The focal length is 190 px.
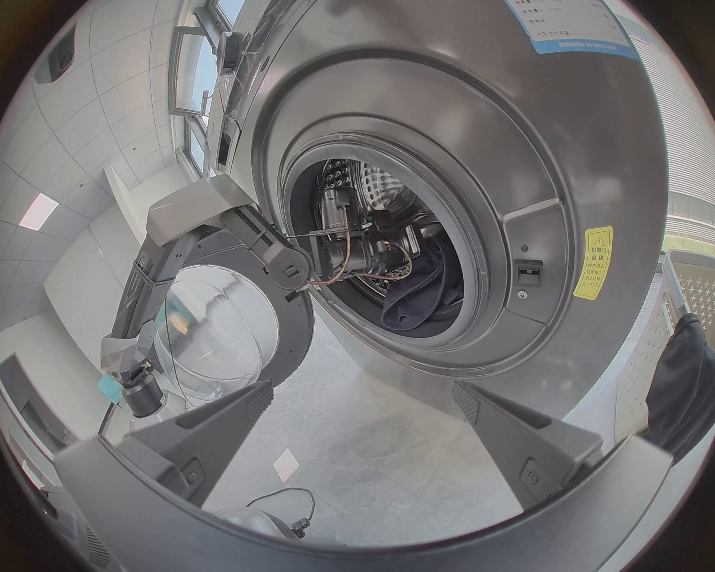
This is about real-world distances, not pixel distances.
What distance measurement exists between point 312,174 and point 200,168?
3.656m

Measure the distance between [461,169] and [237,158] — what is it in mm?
344

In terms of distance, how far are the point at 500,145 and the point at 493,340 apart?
0.609ft

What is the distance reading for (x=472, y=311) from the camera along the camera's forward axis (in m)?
0.175

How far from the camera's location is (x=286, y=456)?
0.489 metres

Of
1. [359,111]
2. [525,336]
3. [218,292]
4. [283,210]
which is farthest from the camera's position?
[218,292]

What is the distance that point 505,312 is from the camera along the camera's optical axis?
151 millimetres

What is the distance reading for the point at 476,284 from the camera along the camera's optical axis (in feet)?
0.501

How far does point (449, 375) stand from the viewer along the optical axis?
281 millimetres

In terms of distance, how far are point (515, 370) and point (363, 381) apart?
546 millimetres

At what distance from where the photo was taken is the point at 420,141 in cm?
11.2

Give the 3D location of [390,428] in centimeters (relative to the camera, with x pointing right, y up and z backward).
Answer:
(9.0, -40.2, -46.3)

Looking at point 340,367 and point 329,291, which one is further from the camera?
point 340,367

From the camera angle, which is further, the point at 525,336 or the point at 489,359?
the point at 489,359

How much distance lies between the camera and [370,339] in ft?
1.373

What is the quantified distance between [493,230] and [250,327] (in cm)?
44.5

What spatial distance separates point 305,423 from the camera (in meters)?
0.577

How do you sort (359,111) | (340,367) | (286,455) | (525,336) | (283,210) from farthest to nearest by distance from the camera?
(340,367) > (286,455) > (283,210) > (525,336) > (359,111)

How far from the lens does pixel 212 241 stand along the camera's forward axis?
307 mm

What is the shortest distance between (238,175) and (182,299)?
0.275m

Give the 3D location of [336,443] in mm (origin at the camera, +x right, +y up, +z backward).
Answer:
(-66, -476, -482)

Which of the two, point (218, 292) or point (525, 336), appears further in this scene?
point (218, 292)

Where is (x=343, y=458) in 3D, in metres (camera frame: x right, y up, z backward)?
(-0.042, -0.491, -0.435)
